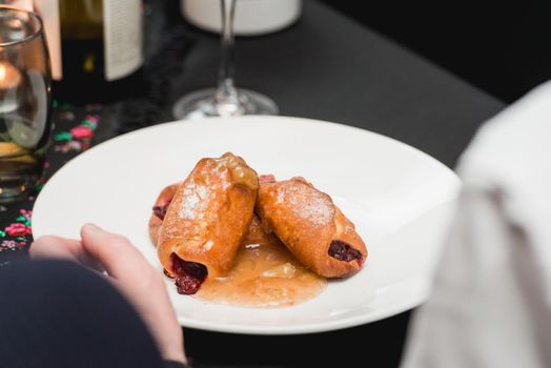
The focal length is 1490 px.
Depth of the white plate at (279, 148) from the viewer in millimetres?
1037 mm.
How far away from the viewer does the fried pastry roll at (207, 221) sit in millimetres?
894 mm.
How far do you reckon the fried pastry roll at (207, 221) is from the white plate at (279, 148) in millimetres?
157 mm.
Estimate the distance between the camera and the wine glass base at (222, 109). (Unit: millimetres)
1152 mm.
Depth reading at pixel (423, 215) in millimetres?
970 mm.
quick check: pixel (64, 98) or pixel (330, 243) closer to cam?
Pixel (330, 243).
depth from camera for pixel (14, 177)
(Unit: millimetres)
997 mm.
